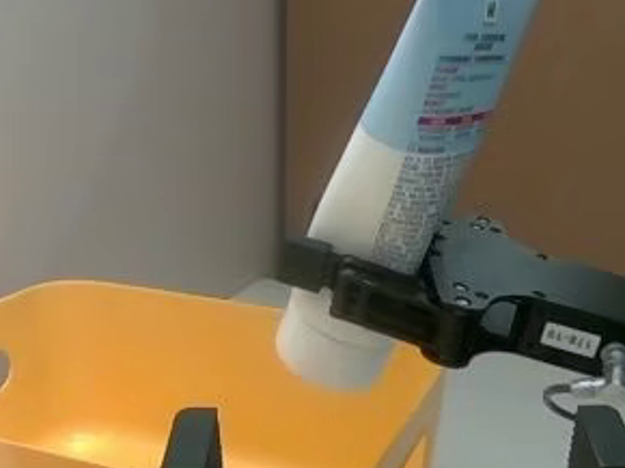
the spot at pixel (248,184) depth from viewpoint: 0.936 metres
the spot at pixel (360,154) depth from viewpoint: 0.297 metres
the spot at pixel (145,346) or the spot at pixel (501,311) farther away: the spot at pixel (145,346)
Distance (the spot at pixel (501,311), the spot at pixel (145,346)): 0.355 metres
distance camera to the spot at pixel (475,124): 0.304 metres
